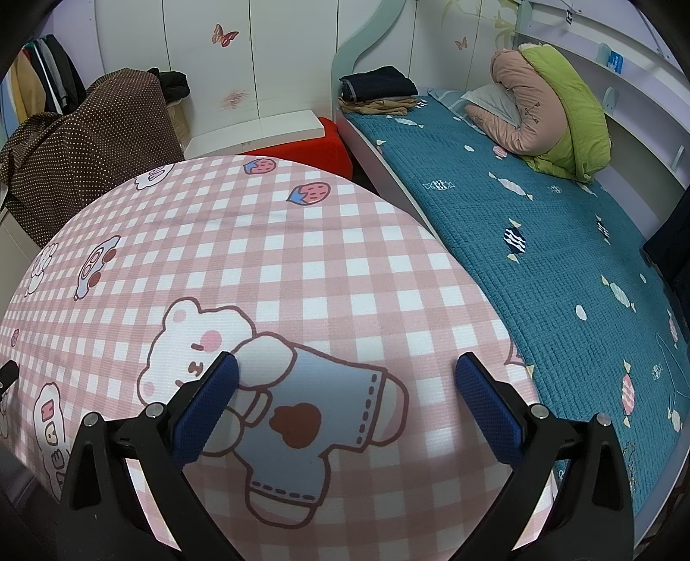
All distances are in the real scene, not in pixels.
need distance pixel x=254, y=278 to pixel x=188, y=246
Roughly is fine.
6cm
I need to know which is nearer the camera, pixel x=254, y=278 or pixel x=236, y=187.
Pixel x=254, y=278
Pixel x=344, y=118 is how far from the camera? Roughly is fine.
102cm
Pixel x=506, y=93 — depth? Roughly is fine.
78cm
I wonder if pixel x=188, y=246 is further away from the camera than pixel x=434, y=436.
Yes
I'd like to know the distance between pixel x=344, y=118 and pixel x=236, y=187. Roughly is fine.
105cm
